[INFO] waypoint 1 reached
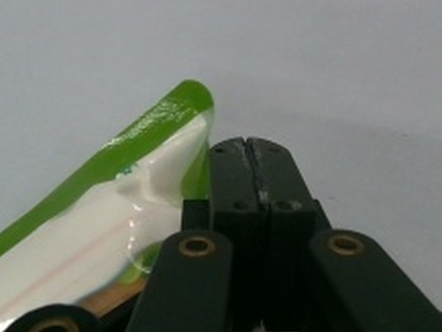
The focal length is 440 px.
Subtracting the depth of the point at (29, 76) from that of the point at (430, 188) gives -5.5 cm.
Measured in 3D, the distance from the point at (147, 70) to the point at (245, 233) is 9.8 cm.
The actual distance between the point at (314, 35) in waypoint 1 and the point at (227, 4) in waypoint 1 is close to 3.6 cm.
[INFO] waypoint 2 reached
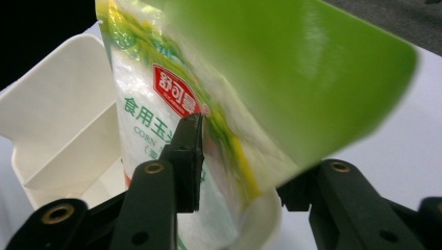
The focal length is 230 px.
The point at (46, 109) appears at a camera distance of 22.2 cm.
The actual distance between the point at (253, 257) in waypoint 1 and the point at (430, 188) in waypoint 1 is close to 6.4 cm.
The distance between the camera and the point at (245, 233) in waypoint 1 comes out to 8.1 cm.
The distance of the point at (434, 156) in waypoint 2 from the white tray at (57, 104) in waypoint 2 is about 34.9 cm.
